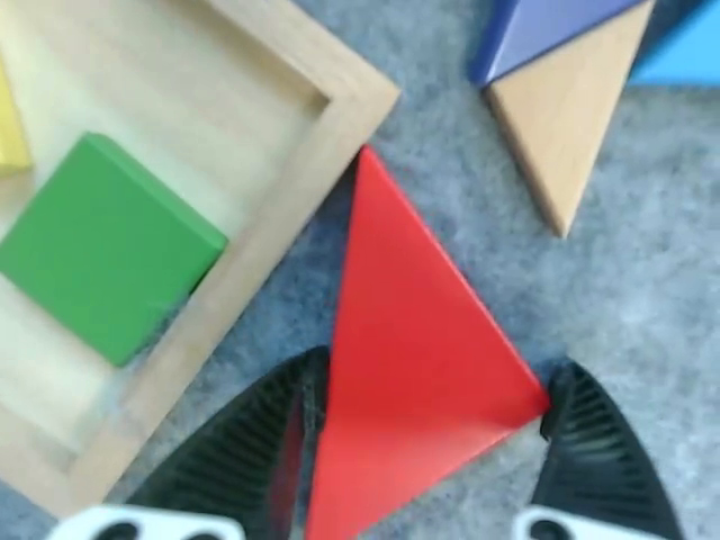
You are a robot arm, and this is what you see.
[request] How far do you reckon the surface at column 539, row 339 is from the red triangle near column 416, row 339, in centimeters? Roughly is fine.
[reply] About 3 centimeters.
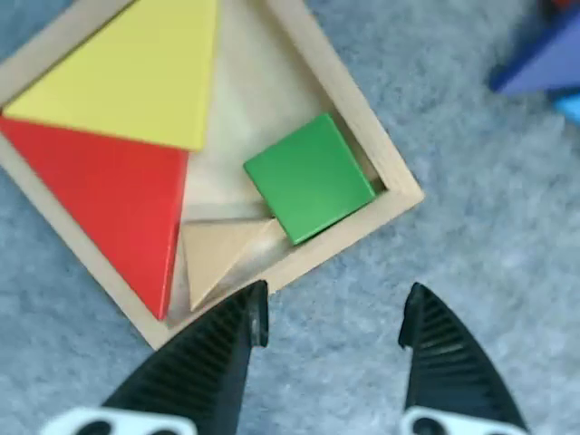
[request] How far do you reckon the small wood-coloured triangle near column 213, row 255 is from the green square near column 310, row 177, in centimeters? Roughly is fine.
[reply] About 5 centimeters.
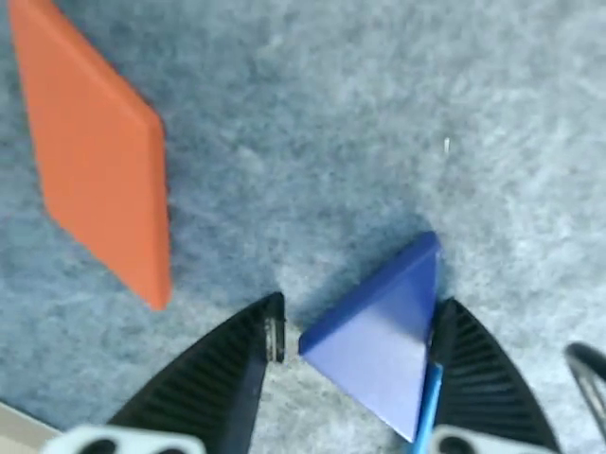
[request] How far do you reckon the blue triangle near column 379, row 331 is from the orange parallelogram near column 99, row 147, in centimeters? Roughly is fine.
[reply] About 8 centimeters.
